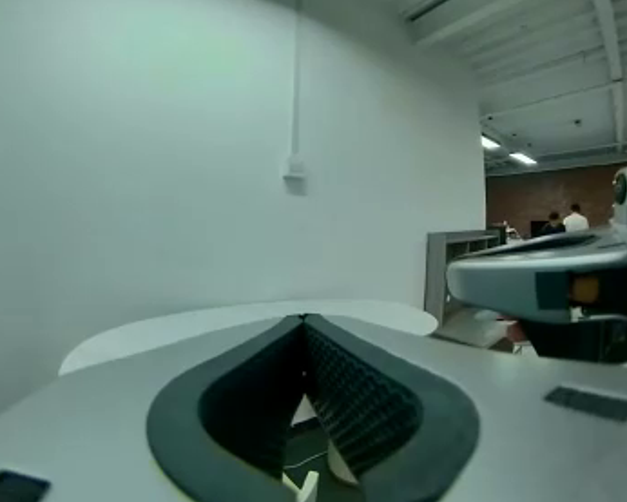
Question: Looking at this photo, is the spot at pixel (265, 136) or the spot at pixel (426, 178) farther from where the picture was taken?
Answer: the spot at pixel (426, 178)

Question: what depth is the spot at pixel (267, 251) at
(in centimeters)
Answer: 114.2 centimetres

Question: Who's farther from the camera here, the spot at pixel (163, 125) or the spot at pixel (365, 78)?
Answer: the spot at pixel (365, 78)

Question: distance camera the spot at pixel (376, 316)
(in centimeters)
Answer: 107.7 centimetres

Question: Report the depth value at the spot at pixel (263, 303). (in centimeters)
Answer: 115.7 centimetres

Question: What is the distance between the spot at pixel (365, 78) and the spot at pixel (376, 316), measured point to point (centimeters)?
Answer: 123.9 centimetres

